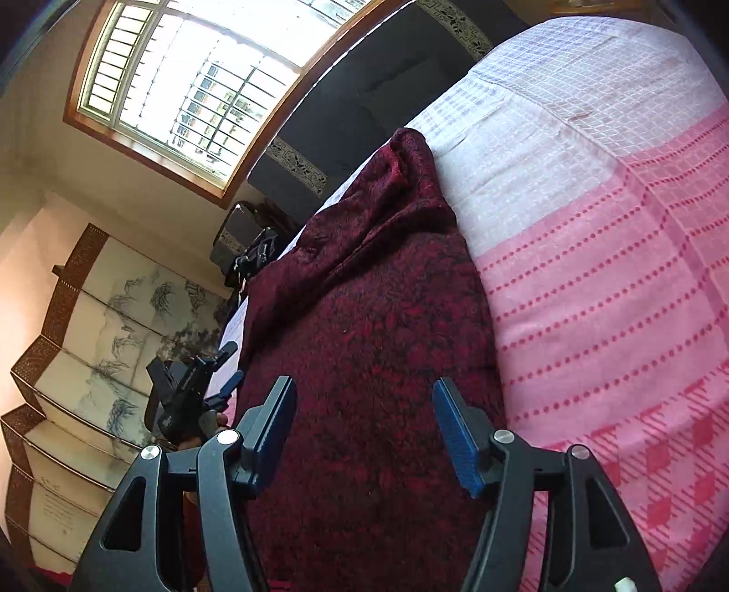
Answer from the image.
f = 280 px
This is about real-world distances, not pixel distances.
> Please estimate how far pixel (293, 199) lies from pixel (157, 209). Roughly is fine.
I get 1.16 m.
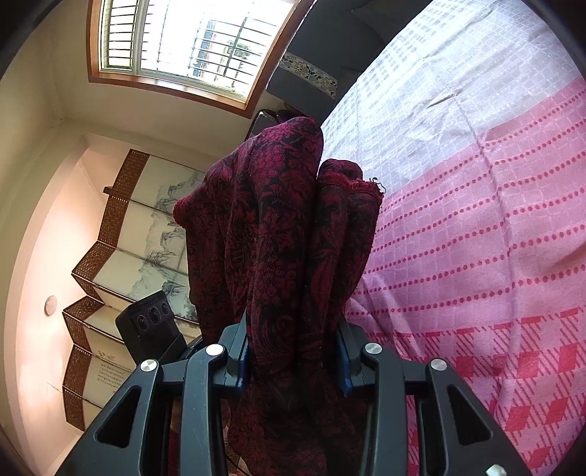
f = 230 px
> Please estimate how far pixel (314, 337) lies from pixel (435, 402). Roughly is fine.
I get 0.05 m.
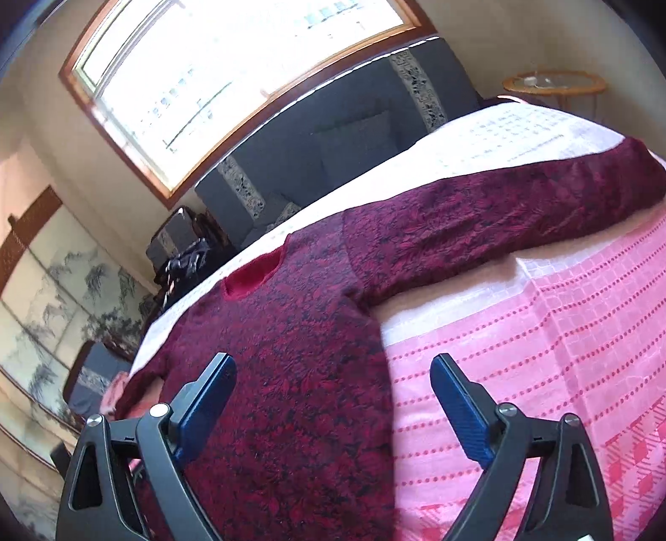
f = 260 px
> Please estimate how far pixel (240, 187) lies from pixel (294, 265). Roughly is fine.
I get 1.10 m.
